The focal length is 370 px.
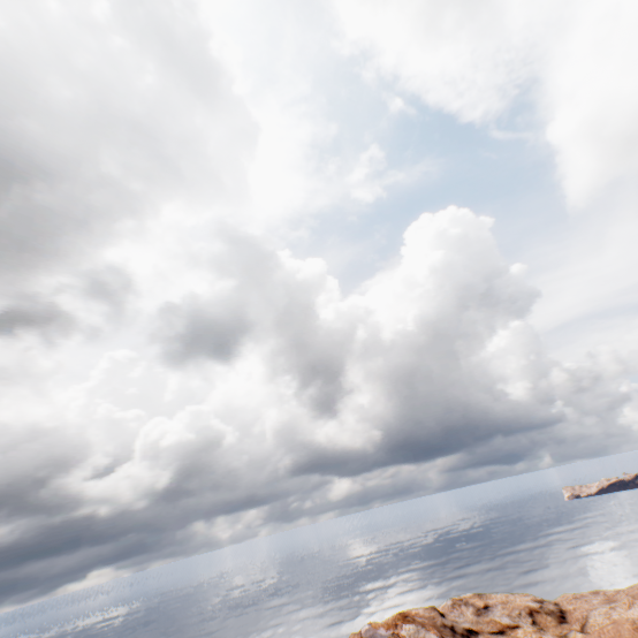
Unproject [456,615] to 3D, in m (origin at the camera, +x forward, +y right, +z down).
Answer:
(32.49, 12.12, 25.71)

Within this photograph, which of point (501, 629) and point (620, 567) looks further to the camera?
point (620, 567)

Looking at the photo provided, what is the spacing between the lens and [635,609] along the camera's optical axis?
31.7 meters

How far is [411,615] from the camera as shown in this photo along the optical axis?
92.9 feet

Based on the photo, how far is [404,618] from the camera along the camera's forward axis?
27.4 metres

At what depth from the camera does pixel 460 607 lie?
111 ft

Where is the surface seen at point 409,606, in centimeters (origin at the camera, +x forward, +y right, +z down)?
(7962, 1957, 6085)

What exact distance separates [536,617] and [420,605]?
2215 inches

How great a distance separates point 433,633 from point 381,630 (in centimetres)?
412

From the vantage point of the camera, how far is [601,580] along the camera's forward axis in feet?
227

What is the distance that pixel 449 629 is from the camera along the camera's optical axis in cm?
2820

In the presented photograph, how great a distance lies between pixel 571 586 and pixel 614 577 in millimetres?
8185

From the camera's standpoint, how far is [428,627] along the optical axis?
2734 centimetres

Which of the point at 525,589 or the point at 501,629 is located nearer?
the point at 501,629

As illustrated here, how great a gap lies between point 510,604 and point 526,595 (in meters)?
3.47

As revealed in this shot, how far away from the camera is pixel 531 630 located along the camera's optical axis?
3088 centimetres

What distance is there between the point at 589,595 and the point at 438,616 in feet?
79.6

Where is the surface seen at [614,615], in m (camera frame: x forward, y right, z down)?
(32.17, 25.94, 25.82)

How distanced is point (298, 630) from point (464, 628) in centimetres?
6812

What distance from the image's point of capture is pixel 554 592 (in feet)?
227
